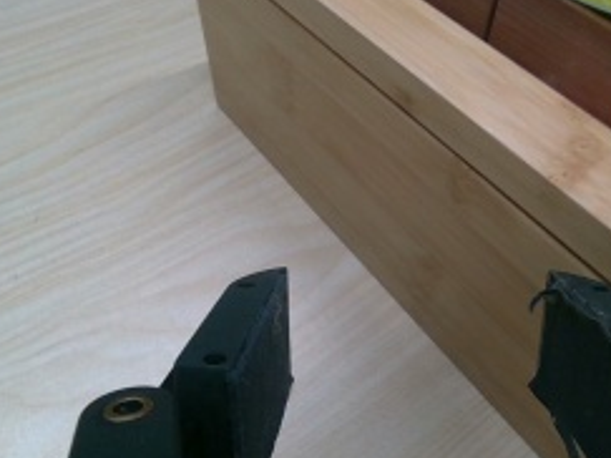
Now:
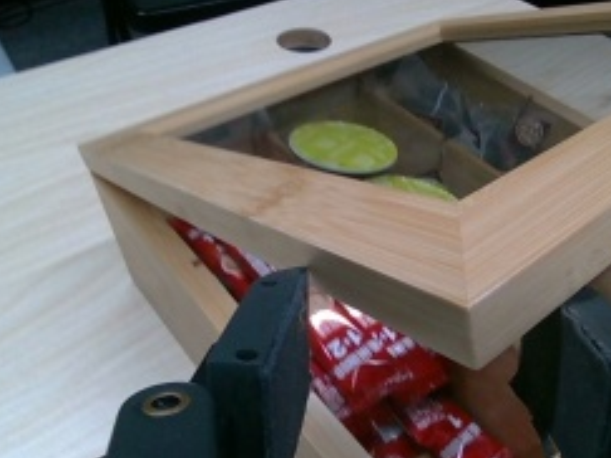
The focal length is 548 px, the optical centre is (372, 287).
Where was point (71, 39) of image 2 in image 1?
out of view
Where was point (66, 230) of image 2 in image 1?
[135, 50]
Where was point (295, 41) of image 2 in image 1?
out of view
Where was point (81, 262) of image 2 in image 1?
[155, 84]
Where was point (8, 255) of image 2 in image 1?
[69, 72]
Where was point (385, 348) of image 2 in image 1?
hidden
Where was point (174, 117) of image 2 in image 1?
out of view
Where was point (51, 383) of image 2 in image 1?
[130, 208]
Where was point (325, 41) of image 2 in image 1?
out of view
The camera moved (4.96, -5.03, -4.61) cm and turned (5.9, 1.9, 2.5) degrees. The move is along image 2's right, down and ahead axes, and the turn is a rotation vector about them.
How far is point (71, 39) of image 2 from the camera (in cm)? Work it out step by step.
In image 1: out of view, so can't triangulate
Depth by eye ~ 176.3 cm
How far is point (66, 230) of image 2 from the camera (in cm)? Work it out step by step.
In image 1: (135, 50)
Lens distortion: small
With the camera's turn undone = (135, 50) rotated by (-5.9, -1.9, -2.5) degrees = (114, 122)
Parallax in y = 122 - 230 = -108 px
Pixels from centre = 122 - 287 = -165 px
Depth = (focal length * move down - pixels from centre * move ahead) / parallax = (548 * (-5.03) - (-165) * (-4.61)) / (-108) = (-2756.44 - 760.65) / (-108) = -3517.09 / (-108) = 32.6 cm
